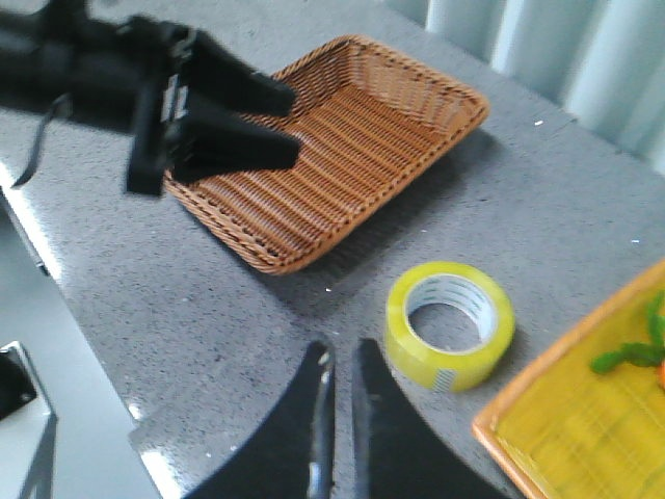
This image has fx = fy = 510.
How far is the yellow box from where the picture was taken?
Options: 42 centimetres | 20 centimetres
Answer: 42 centimetres
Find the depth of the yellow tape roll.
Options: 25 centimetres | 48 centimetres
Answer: 48 centimetres
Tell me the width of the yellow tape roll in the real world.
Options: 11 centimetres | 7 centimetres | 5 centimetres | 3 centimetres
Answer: 11 centimetres
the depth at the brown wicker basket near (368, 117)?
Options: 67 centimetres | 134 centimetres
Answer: 67 centimetres
